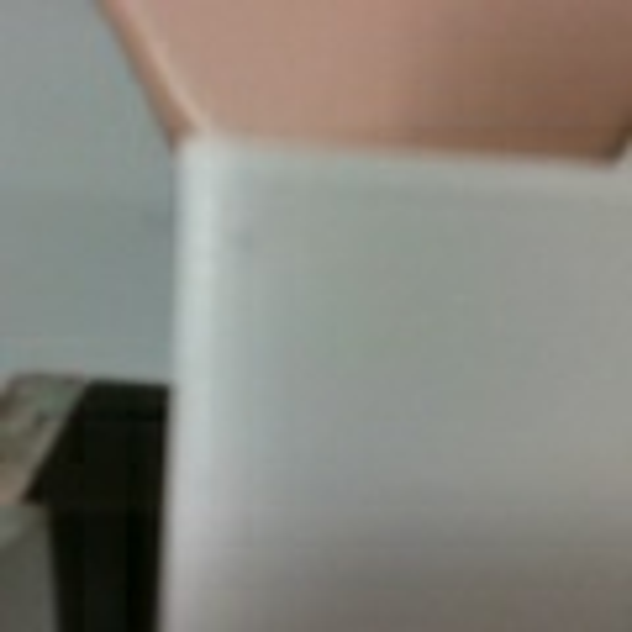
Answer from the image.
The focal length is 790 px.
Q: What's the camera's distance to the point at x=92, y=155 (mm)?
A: approx. 274 millimetres
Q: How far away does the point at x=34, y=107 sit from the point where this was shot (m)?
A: approx. 0.269 metres
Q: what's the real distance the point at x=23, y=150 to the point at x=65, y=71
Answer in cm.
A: approx. 3.0 centimetres
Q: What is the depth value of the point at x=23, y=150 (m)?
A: approx. 0.273 metres
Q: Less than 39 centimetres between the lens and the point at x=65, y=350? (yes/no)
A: yes
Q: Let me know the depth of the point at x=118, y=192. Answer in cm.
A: approx. 27.7 centimetres
